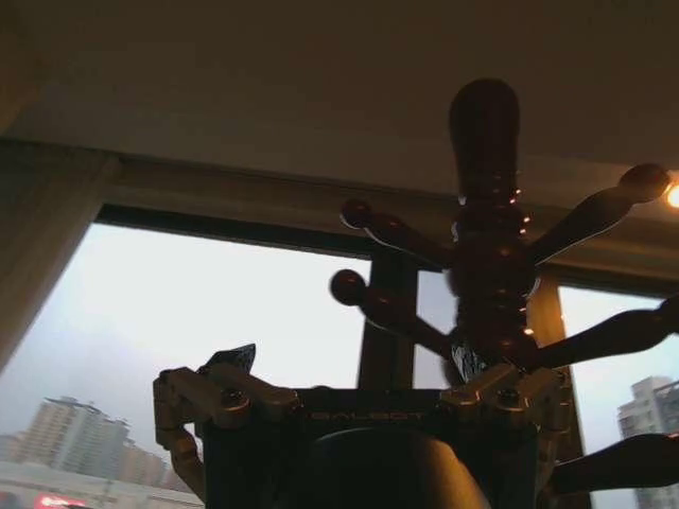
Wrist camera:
[request] In terms of distance from the camera, does the point at (x=589, y=227) exceed the point at (x=347, y=244)? Reply YES or NO.
[reply] NO
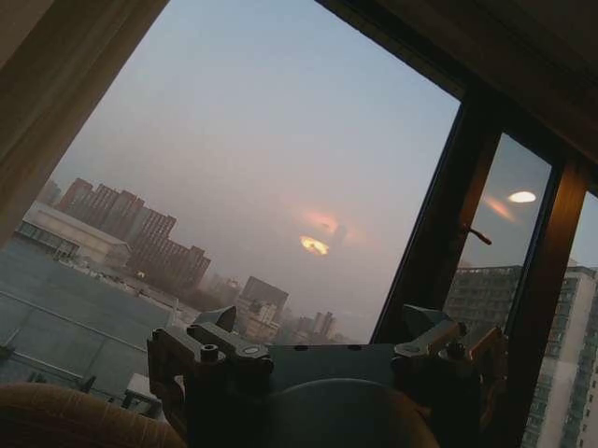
[request] In terms of distance from the camera, does the point at (x=546, y=353) exceed the point at (x=55, y=226)? Reply YES or NO.
[reply] YES
